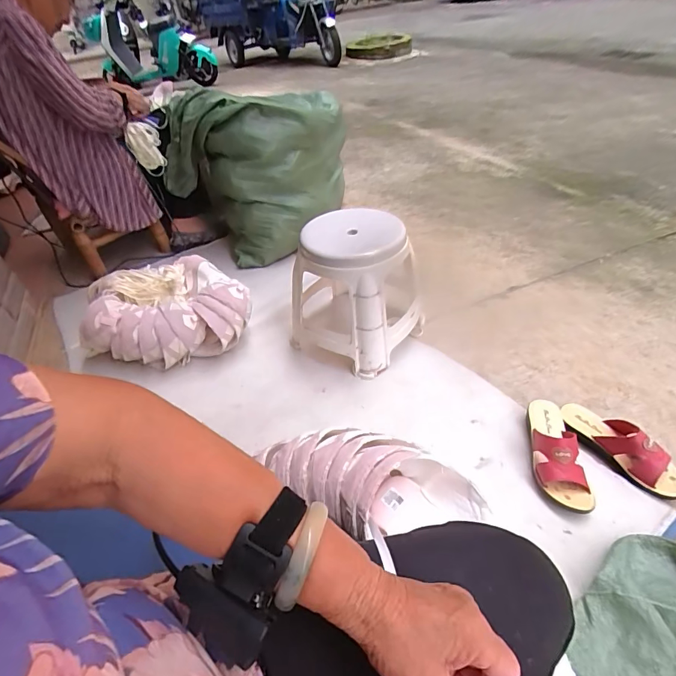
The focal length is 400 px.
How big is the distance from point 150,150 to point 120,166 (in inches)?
4.11

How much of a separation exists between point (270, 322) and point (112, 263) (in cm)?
80.2

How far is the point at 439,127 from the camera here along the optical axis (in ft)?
7.84

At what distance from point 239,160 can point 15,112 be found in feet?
1.85

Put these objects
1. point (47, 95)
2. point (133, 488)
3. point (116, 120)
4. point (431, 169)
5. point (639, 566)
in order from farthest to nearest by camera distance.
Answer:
point (431, 169) > point (116, 120) > point (47, 95) > point (639, 566) > point (133, 488)

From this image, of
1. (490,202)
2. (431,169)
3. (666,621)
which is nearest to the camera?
(666,621)

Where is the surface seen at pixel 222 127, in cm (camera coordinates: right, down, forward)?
(-32.7, -59.3, 113.7)

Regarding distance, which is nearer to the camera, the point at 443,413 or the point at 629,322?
the point at 443,413

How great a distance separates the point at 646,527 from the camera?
684 millimetres

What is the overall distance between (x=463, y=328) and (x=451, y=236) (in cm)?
49.7

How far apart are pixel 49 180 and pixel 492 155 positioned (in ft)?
6.37

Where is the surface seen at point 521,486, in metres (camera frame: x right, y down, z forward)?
(0.342, 0.278, 0.753)

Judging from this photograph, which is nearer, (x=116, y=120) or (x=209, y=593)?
(x=209, y=593)

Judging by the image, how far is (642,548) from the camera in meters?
0.66

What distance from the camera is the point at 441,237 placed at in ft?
4.90

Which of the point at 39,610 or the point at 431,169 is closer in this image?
the point at 39,610

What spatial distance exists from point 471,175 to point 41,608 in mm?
2085

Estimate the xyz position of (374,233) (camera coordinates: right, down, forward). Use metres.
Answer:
(0.083, -0.234, 0.904)

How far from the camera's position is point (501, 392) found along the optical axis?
2.993ft

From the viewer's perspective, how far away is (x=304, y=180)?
1.30 m

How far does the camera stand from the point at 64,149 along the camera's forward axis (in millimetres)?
1132

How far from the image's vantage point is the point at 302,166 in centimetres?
125.3

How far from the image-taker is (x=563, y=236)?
141.8 cm
